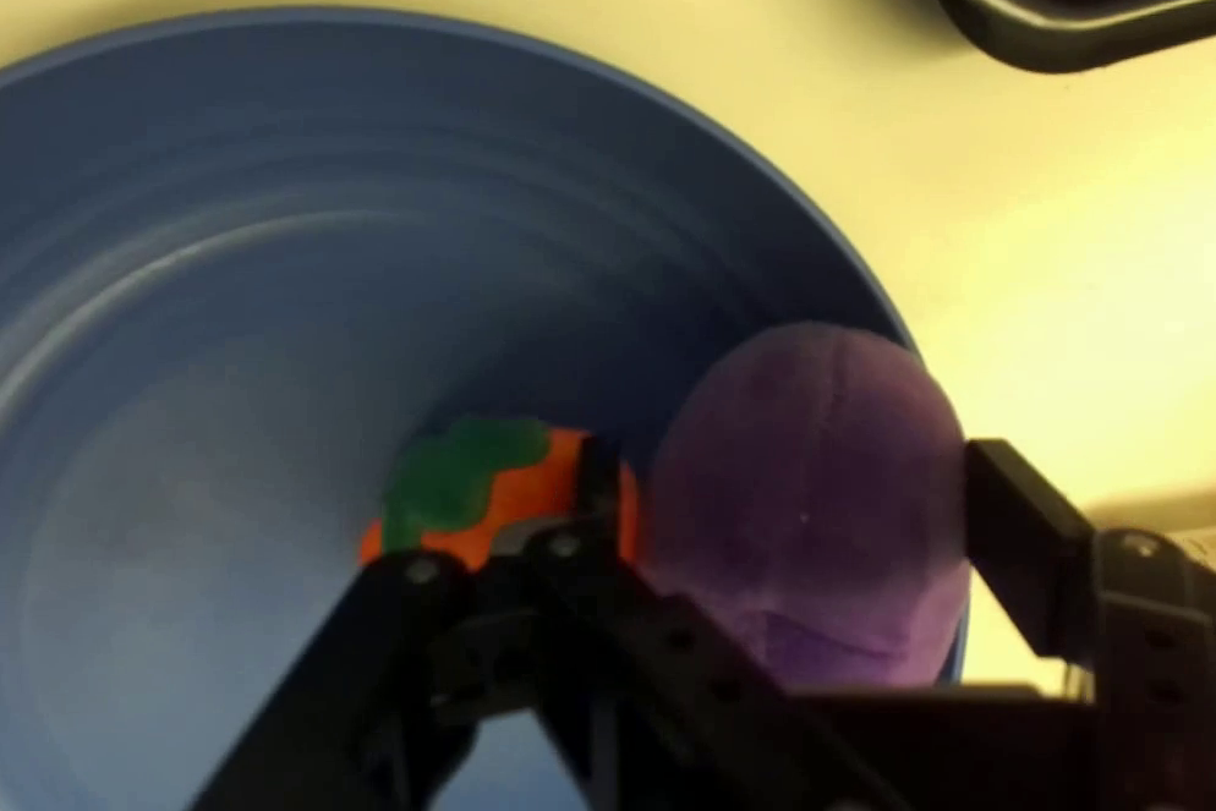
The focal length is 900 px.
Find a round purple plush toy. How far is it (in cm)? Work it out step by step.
Pixel: (808, 543)
Opposite edges: (640, 506), (963, 506)
Size in the image = 963 - 640 = 323 px
True size ~ 5.8 cm
Distance from the camera = focal length * true size / size in the image = 900 * 5.8 / 323 = 16.2 cm
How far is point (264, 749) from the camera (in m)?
0.086
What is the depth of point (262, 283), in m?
0.180
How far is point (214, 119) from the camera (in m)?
0.159
